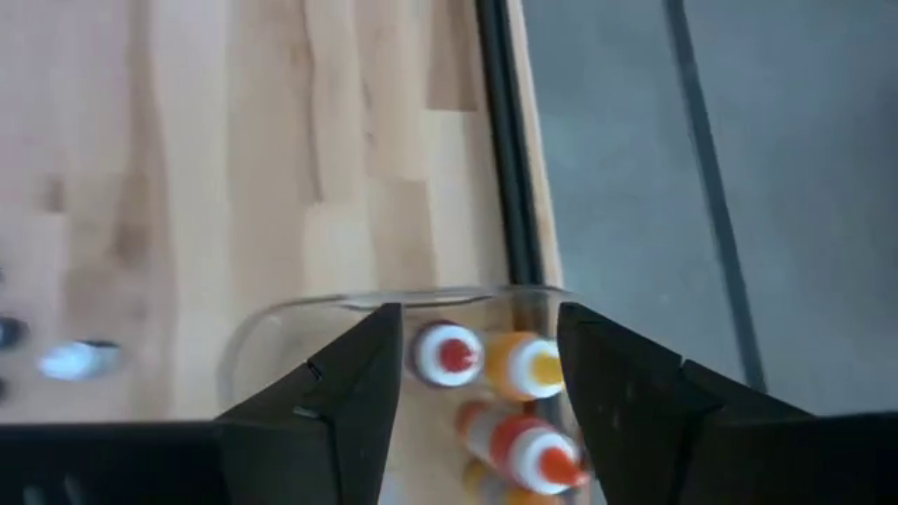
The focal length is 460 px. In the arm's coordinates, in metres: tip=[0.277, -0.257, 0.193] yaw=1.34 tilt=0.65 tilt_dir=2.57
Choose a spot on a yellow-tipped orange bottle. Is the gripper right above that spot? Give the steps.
Yellow-tipped orange bottle: pixel (522, 371)
Spot straight below the gripper: (386, 351)
Error right in the picture ≈ 0.052 m
Error up in the picture ≈ -0.011 m
Picture right, in the arm's axes = (cos(yaw), sin(yaw)) = (cos(1.34), sin(1.34)) = (0.229, 0.973)
Picture up, in the arm's axes = (-sin(yaw), cos(yaw)) = (-0.973, 0.229)
Move = error right × picture right + error up × picture up = 0.052 × (0.229, 0.973) + (-0.011) × (-0.973, 0.229) = (0.023, 0.048) m
Target = tip + move = (0.277, -0.257) + (0.023, 0.048) = (0.300, -0.209) m
Length of the move = √(0.023² + 0.048²) = 0.053 m
Lined up (within 0.02 m)? 0.053 ≥ 0.02, so no
